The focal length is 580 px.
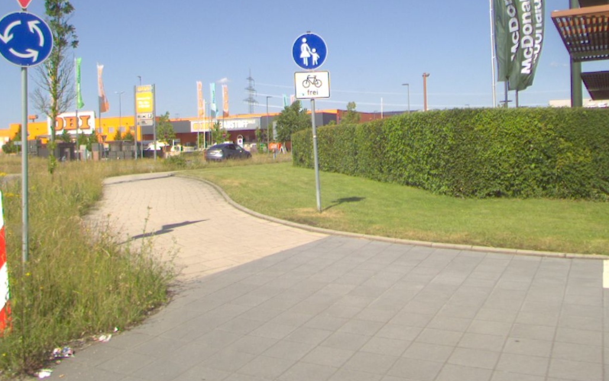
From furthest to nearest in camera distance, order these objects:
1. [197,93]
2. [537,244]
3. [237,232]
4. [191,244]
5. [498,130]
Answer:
[197,93] → [498,130] → [237,232] → [191,244] → [537,244]

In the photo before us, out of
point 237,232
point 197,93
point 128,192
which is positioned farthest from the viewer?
point 197,93

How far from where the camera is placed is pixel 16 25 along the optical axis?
20.7 ft

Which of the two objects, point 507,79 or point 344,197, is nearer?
point 344,197

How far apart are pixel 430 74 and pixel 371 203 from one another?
108 ft

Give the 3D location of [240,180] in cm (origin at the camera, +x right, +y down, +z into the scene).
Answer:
(-184, -30, 1702)

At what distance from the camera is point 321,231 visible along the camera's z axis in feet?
27.2

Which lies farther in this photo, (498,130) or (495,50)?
(495,50)

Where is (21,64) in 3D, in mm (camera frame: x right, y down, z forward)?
(-3098, -1326, 6328)

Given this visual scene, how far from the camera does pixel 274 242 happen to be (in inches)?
306

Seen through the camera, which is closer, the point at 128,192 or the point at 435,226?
the point at 435,226

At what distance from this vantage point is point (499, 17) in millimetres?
22423

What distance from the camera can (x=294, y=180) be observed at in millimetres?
16979

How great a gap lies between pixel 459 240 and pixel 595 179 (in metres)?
4.21

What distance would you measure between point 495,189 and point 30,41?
816 cm

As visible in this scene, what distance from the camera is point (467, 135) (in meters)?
11.0

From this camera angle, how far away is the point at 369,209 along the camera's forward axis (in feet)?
33.5

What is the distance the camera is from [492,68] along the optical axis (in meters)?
22.8

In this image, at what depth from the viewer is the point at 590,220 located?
837 cm

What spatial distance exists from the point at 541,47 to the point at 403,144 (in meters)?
17.7

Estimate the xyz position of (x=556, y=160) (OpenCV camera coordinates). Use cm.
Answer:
(447, -51, 1023)

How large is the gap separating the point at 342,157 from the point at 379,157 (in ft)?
12.4

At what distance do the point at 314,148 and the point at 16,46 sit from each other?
16473 mm
